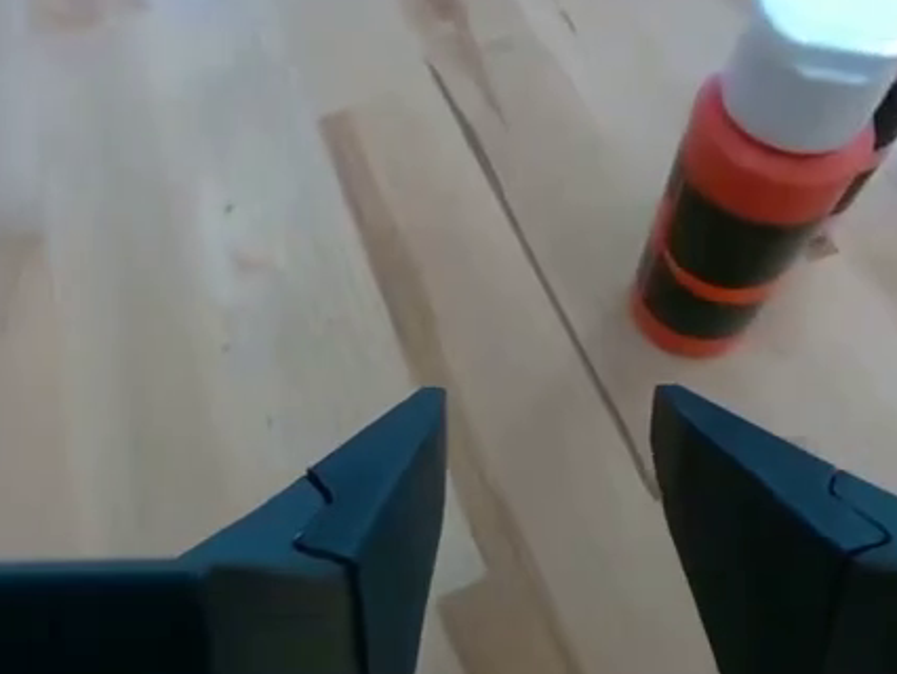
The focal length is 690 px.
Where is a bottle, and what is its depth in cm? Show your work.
Position in the image: (778, 144)
Endpoints: (691, 117), (843, 193)
Size in the image = √((843 - 691)² + (193 - 117)²) = 170 px
Physical size ≈ 3.2 cm
Depth = focal length × physical size / size in the image = 690 × 3.2 / 170 = 13.0 cm
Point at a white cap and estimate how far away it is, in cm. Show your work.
Position in the image: (832, 34)
Endpoints: (749, 28), (891, 80)
Size in the image = √((891 - 749)² + (80 - 28)²) = 151 px
Physical size ≈ 2.4 cm
Depth = focal length × physical size / size in the image = 690 × 2.4 / 151 = 11.0 cm
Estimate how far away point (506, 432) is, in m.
0.175
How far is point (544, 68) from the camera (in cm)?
24.2
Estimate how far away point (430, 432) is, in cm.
8.9
